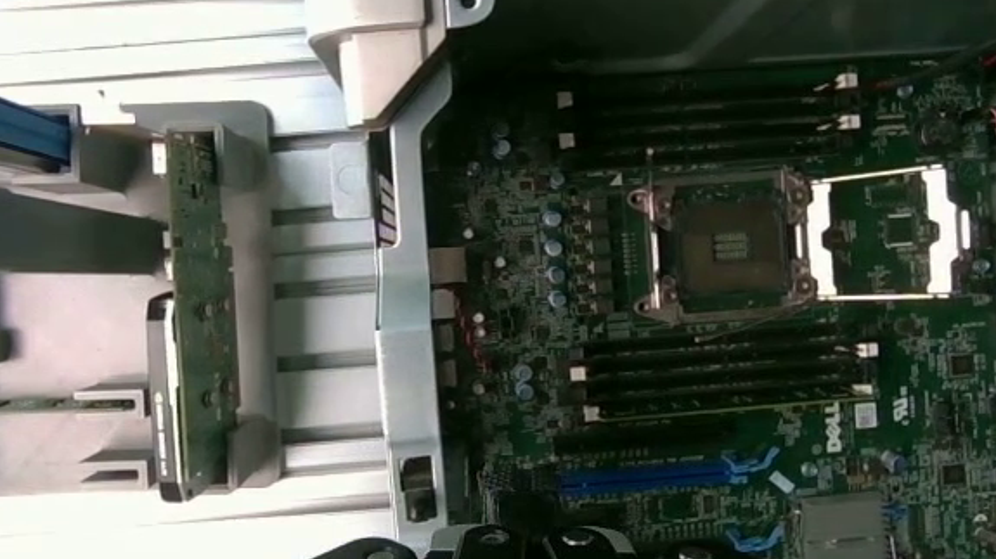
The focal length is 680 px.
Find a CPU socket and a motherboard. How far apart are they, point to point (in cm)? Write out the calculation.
CPU socket: pixel (730, 232), depth ≈ 35.2 cm
Motherboard: pixel (714, 284), depth ≈ 35.2 cm
Gap across the image ≈ 2.8 cm
Depth gap = 35.2 − 35.2 = 0.0 cm
Distance = √(gap across the image² + depth gap²) = √(2.8² + 0.0²) = 2.8 cm
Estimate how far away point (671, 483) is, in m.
0.353
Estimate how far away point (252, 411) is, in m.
0.362
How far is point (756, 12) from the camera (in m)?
0.276
